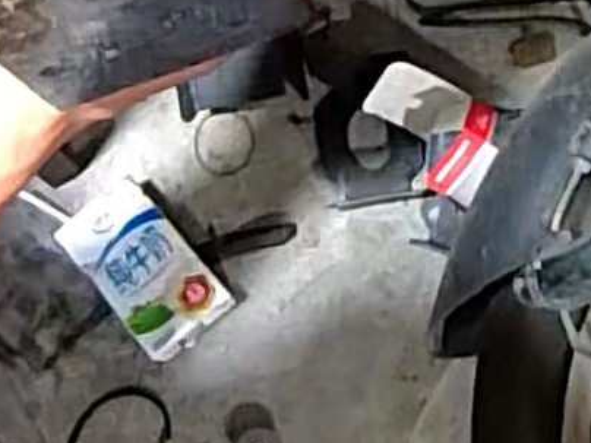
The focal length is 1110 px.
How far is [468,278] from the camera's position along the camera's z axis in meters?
0.284

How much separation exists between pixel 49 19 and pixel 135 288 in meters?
0.434

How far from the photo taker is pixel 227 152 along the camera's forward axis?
775mm

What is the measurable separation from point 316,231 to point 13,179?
0.382 meters

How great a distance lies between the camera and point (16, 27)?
0.305 meters

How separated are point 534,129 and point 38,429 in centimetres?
55.9

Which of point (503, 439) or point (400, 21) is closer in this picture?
point (503, 439)

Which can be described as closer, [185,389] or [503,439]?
[503,439]

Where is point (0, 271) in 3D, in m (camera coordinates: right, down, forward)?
(-0.201, 0.034, 0.775)

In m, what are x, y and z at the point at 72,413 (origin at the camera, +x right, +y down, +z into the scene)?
(-0.149, 0.128, 0.760)

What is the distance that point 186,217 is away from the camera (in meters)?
0.767

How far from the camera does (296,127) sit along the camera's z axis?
0.773m

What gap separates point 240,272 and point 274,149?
8.8 cm

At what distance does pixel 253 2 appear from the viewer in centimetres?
32.7

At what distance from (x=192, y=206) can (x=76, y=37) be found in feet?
1.482

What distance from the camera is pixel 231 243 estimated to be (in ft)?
2.503

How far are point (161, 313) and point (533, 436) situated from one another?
17.68 inches

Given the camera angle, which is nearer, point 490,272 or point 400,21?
point 490,272

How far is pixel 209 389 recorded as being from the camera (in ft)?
2.475

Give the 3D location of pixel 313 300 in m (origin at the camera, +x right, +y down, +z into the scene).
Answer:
(0.013, 0.054, 0.760)

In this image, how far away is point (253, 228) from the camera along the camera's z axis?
0.764 meters
